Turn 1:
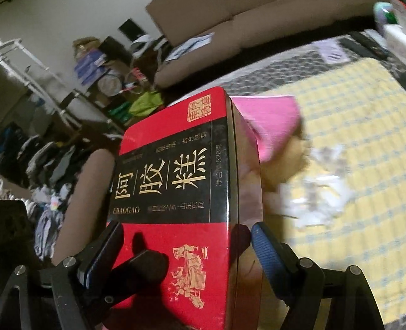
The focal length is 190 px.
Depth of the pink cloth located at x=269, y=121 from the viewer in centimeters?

24.1 centimetres.

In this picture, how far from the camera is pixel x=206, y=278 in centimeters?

7.8 centimetres.

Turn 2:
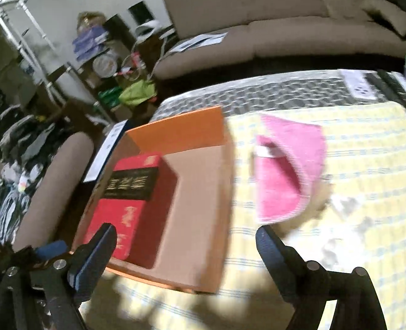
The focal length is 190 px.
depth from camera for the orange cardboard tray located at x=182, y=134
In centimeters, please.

39.8 centimetres.

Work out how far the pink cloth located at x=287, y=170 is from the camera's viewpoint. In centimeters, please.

22.3 centimetres.

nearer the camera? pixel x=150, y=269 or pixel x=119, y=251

Pixel x=119, y=251.

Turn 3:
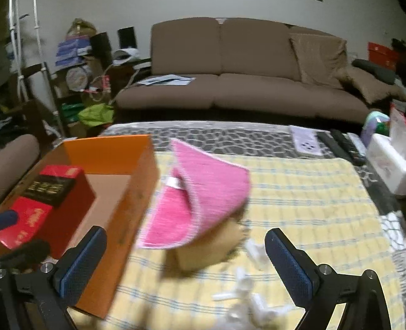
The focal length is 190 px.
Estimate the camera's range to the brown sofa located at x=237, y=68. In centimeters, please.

135.8 centimetres.

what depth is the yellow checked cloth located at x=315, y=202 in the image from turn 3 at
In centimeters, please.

31.2 centimetres.

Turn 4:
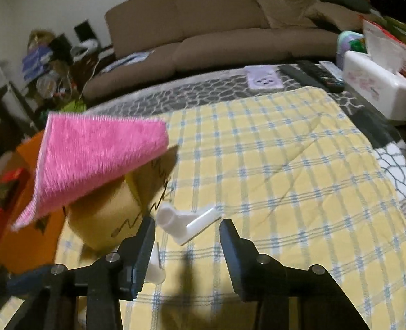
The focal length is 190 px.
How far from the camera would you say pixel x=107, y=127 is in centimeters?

19.6 centimetres.

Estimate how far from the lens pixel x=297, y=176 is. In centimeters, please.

20.9 centimetres.

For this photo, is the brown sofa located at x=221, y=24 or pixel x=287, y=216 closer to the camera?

Pixel x=287, y=216.

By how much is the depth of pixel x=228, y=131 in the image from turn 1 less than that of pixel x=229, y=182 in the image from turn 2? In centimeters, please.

18.9 centimetres.

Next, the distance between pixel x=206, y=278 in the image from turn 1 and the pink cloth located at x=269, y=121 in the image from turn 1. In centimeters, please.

21.5 centimetres.

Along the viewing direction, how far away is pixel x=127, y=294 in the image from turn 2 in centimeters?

25.9 centimetres.

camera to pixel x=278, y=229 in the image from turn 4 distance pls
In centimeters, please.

17.1 centimetres.

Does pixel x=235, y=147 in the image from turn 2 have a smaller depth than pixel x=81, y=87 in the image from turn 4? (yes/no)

Yes.

